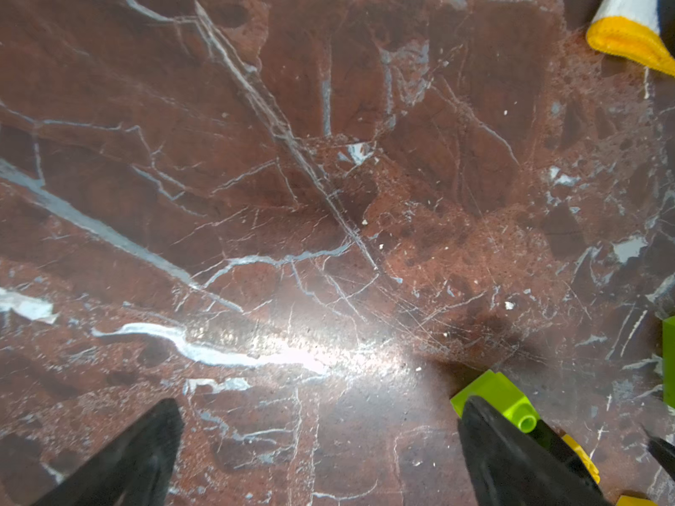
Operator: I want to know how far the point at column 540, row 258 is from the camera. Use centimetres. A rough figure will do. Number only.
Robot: 17
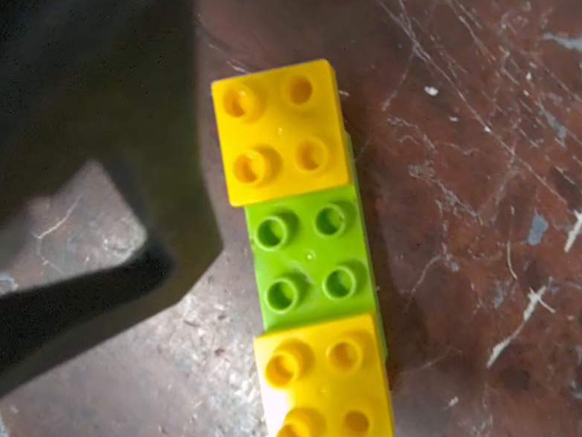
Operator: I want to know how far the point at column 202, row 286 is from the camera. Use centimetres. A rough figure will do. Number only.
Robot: 16
